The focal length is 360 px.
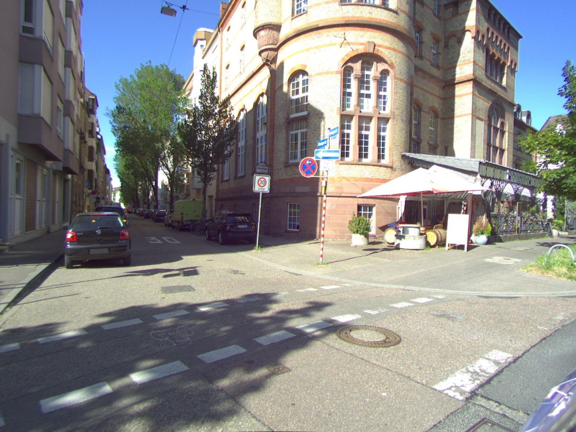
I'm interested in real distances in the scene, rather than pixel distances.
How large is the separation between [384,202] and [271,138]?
775 centimetres

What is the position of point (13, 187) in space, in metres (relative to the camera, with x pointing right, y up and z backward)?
(-10.13, 1.02, -12.84)

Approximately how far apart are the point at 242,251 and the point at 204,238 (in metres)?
6.53

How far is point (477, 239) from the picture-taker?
1597cm

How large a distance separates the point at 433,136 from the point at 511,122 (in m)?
8.81

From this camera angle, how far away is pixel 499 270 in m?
9.94

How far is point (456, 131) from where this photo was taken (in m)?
26.0

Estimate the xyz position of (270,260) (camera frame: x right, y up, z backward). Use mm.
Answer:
(-547, -1366, -11476)

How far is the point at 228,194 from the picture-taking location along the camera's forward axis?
30.1 m

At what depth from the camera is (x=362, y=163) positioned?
18201 mm

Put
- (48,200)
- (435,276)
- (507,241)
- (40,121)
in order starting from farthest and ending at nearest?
1. (48,200)
2. (507,241)
3. (40,121)
4. (435,276)

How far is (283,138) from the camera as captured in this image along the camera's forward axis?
20.1 m

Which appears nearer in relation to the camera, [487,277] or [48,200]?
[487,277]

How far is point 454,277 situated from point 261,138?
17.6 metres

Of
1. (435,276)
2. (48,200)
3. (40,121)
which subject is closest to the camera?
(435,276)

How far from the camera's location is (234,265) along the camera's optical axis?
10.0 meters

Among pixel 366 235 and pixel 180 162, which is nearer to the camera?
pixel 366 235

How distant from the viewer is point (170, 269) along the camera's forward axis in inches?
360

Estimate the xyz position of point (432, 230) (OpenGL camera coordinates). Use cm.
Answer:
(580, -55, -1458)

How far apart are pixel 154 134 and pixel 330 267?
31.3 meters

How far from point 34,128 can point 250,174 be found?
14199 millimetres

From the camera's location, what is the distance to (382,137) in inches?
898

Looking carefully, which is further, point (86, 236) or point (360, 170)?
point (360, 170)
